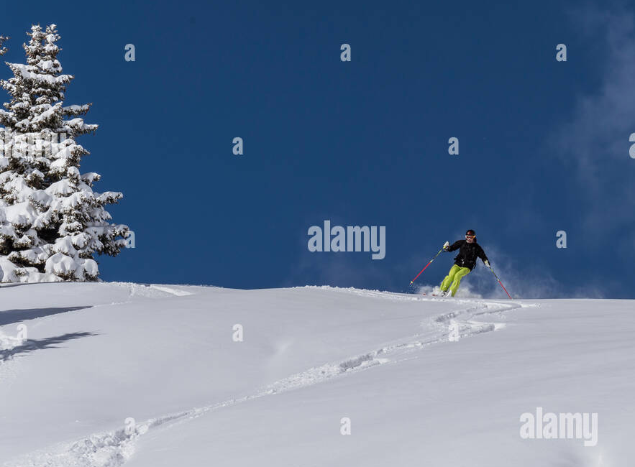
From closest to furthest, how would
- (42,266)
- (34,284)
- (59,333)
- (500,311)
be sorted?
(59,333) < (500,311) < (34,284) < (42,266)

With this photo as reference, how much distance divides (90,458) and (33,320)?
7497 mm

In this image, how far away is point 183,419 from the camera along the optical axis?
8743mm

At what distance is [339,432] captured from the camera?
705cm

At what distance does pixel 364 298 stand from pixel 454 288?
3937 millimetres

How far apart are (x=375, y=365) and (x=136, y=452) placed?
407cm

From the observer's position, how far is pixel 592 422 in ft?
20.7

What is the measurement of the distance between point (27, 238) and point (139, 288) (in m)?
9.96

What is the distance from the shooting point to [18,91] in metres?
34.4

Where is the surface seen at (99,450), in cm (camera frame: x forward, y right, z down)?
(775, -229, 228)

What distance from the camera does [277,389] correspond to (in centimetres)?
1001

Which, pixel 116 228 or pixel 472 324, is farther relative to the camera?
pixel 116 228

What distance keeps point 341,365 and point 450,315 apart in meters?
4.66

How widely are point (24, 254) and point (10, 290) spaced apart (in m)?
9.36

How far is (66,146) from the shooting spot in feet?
108

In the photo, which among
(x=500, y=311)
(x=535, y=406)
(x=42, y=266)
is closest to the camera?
(x=535, y=406)

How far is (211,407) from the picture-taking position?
9.36m

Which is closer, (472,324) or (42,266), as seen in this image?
(472,324)

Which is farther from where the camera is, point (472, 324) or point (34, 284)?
point (34, 284)

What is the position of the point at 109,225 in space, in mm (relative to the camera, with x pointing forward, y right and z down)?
(33177, -9185, -341)

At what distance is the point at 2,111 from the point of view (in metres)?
33.9

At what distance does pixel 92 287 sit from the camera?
24502 mm

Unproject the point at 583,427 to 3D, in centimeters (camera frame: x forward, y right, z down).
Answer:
(621, 229, 167)
